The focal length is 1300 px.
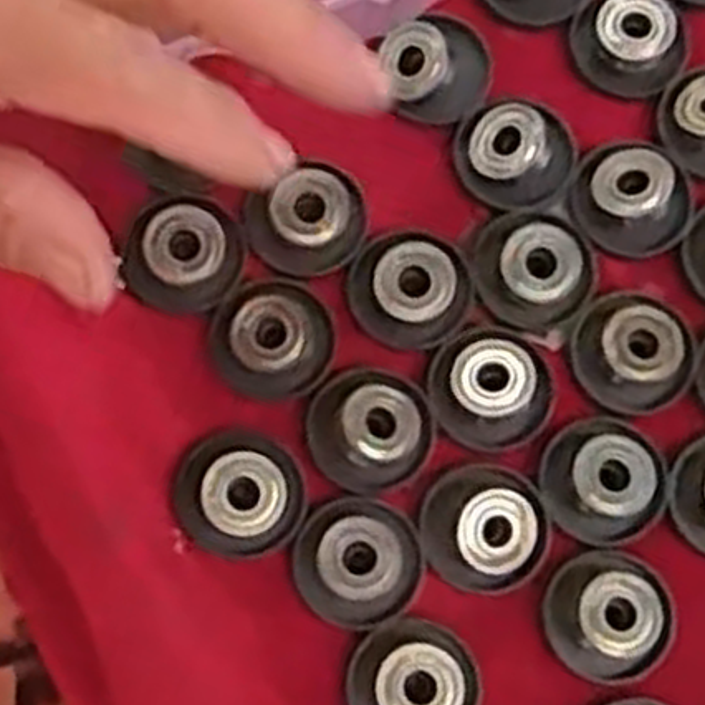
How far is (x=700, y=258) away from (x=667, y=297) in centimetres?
1.4

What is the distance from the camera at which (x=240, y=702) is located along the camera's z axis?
0.330 metres

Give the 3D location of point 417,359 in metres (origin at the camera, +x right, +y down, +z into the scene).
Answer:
(0.017, 0.002, 0.351)

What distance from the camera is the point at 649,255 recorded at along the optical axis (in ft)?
1.186

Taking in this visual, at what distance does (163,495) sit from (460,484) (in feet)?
0.257

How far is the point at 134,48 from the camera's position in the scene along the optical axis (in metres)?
0.257

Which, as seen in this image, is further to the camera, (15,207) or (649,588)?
(649,588)

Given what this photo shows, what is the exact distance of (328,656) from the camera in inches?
12.91

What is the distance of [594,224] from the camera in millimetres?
363

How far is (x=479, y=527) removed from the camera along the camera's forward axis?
33.0 cm

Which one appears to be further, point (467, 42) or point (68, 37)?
point (467, 42)

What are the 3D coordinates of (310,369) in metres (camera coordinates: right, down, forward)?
(-0.011, 0.005, 0.347)

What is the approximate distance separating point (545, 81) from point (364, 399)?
0.359 ft

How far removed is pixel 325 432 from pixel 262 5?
0.119m

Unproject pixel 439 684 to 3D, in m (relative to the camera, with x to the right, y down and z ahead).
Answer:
(0.021, 0.081, 0.318)

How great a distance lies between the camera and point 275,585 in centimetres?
33.3

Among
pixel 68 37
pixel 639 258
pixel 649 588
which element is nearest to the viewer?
pixel 68 37

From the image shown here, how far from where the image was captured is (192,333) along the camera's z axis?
34.9cm

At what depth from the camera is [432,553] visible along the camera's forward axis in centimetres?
33.8

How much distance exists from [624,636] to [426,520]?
2.26 inches

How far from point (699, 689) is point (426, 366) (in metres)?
0.109

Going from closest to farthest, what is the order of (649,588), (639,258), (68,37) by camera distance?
(68,37), (649,588), (639,258)

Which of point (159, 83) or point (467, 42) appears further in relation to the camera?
point (467, 42)
